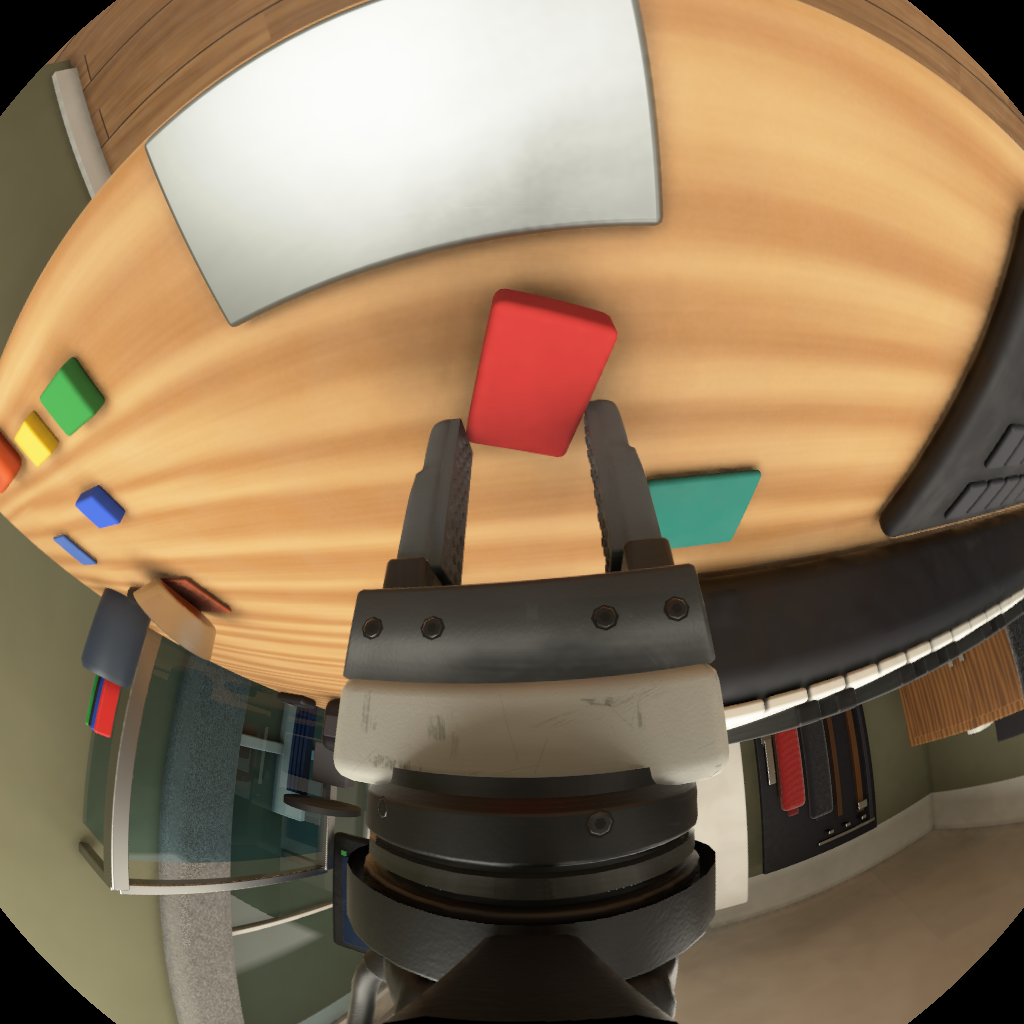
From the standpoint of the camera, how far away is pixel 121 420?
131 mm

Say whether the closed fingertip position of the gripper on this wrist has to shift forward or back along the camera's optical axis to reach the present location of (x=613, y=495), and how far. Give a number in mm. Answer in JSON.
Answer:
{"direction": "back", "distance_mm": 34}

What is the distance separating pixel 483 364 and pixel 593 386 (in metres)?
0.03

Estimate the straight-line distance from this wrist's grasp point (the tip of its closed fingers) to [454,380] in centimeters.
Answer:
3.2

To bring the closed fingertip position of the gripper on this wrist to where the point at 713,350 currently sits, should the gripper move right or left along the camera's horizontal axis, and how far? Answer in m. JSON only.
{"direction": "right", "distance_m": 0.067}

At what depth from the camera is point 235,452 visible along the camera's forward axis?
15.7 centimetres

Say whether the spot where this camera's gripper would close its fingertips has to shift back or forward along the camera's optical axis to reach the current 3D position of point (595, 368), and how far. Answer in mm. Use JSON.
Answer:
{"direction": "back", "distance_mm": 27}

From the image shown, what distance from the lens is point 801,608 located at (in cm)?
20.6

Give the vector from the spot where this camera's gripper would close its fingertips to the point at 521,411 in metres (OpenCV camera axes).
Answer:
(-0.002, -0.002, -0.015)

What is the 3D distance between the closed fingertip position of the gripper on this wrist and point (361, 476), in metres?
0.09

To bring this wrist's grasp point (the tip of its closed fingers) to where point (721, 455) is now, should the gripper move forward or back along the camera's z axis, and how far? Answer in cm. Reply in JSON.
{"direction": "forward", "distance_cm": 3.2}

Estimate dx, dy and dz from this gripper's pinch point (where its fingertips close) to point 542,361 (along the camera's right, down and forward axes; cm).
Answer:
(0.4, -1.2, -2.9)

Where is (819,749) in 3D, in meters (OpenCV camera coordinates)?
(2.494, 1.926, 2.042)

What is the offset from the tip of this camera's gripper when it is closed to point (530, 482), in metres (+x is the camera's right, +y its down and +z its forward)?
(0.004, 0.015, 0.049)

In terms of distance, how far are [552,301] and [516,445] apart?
0.05m

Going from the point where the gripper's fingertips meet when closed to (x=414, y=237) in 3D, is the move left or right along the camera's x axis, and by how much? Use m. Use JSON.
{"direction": "left", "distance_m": 0.030}

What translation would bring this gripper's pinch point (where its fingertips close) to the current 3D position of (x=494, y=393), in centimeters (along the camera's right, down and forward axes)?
(-0.9, -0.6, -2.0)

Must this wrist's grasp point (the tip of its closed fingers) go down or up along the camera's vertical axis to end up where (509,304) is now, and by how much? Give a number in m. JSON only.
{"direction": "up", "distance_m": 0.023}

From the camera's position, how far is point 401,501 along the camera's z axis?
18.8cm

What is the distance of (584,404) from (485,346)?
3.4cm
